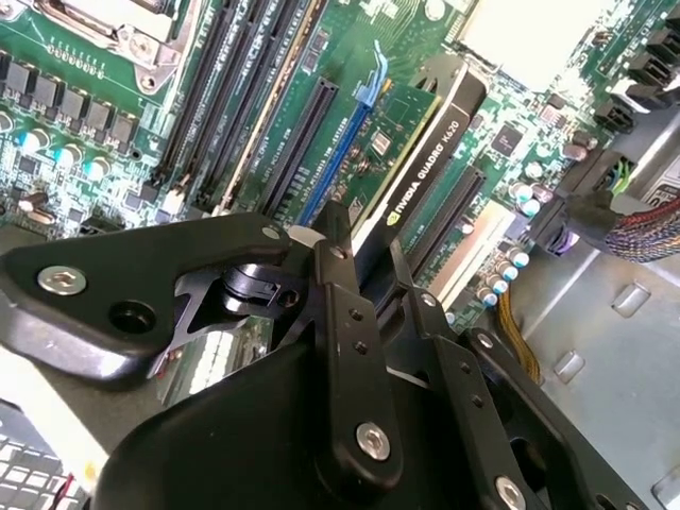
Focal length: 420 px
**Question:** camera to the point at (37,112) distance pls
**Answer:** 7.0 inches

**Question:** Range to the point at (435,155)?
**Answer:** 5.0 inches

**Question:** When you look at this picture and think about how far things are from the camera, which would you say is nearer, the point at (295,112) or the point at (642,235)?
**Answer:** the point at (642,235)

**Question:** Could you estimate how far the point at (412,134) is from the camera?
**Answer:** 5.0 inches

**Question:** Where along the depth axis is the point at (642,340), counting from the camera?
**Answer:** 6.3 inches

